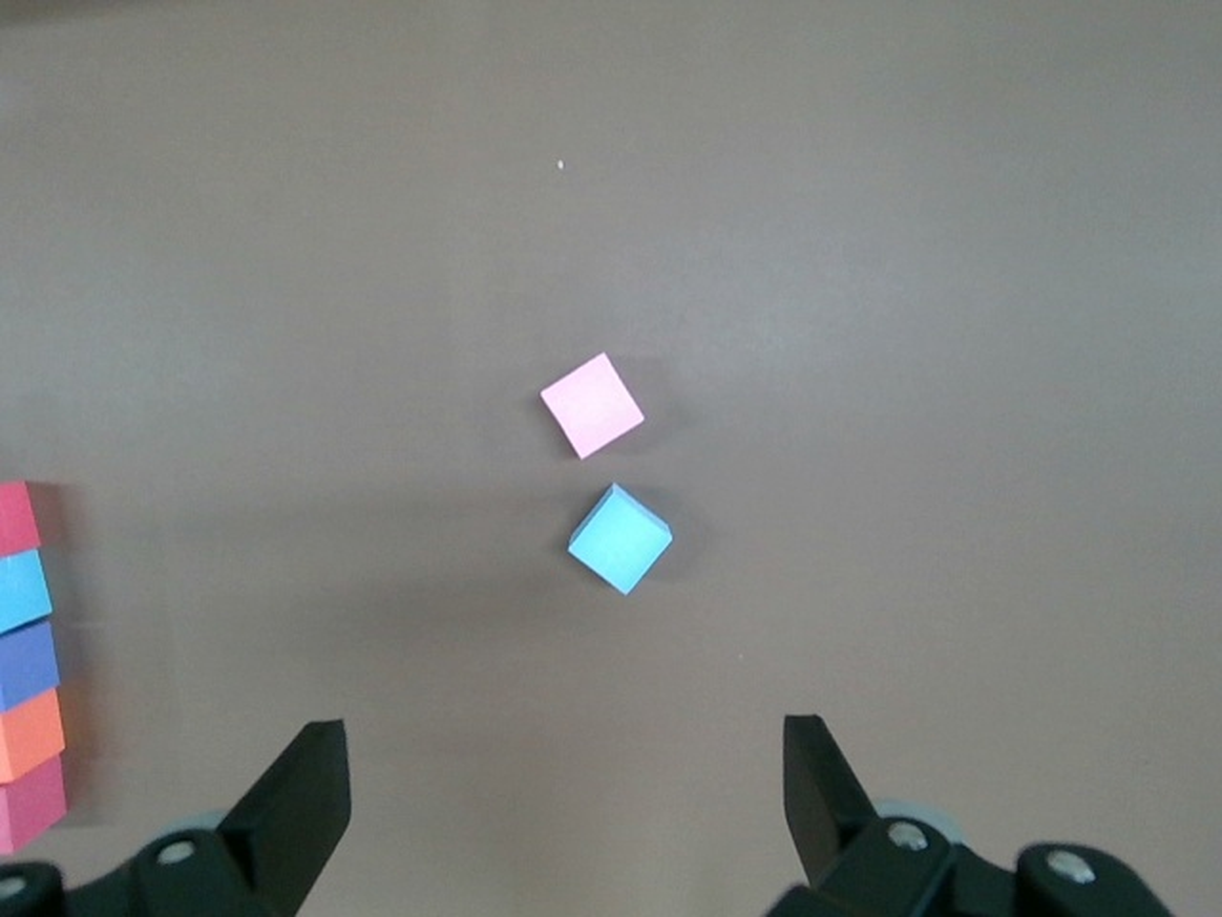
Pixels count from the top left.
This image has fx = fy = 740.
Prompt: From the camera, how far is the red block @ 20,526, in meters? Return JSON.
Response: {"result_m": 0.64}

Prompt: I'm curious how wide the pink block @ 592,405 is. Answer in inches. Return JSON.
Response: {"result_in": 2}

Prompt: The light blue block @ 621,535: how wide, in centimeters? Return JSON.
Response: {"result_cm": 6}

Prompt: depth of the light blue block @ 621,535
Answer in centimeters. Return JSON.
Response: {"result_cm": 59}

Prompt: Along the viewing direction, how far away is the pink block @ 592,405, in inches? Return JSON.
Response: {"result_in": 23}

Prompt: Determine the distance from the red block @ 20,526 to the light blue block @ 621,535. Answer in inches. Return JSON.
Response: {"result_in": 21}

